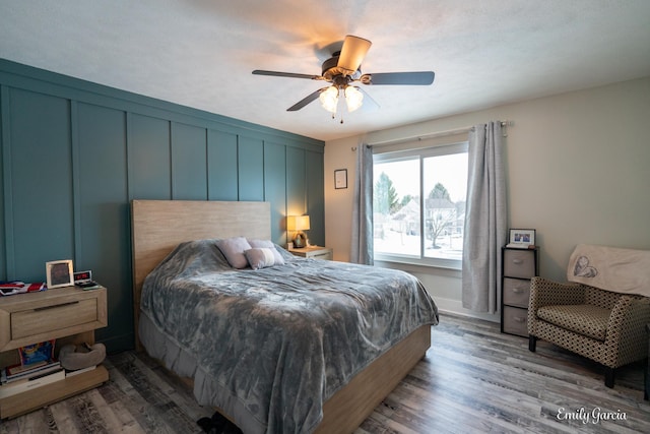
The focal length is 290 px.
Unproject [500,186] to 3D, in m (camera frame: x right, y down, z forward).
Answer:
(2.03, -0.35, 3.42)

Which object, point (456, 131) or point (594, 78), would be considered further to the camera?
point (456, 131)

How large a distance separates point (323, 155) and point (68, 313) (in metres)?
4.02

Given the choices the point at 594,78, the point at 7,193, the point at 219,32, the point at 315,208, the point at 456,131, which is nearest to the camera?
the point at 219,32

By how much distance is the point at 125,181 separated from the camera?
296 centimetres

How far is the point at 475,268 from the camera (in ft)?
11.8

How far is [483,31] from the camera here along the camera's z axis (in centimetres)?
200

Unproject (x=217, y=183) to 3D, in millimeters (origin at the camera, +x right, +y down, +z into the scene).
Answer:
(-1363, -426, 3746)

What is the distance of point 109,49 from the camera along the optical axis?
2.18 meters

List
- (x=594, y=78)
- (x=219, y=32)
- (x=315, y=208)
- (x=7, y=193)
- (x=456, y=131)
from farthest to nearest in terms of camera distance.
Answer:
1. (x=315, y=208)
2. (x=456, y=131)
3. (x=594, y=78)
4. (x=7, y=193)
5. (x=219, y=32)

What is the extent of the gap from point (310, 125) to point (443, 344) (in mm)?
3216

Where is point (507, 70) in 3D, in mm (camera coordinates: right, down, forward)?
(1609, -1291, 2600)

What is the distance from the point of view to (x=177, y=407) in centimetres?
207

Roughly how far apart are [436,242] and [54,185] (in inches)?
168

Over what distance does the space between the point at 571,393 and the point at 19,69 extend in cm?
497

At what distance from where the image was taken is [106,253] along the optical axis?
2.85 metres

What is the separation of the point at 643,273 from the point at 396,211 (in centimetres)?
267

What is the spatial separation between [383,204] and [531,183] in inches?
78.5

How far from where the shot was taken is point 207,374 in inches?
73.6

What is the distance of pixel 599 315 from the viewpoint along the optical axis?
248cm

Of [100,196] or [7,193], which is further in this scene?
[100,196]

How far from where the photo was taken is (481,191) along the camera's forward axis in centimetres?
357
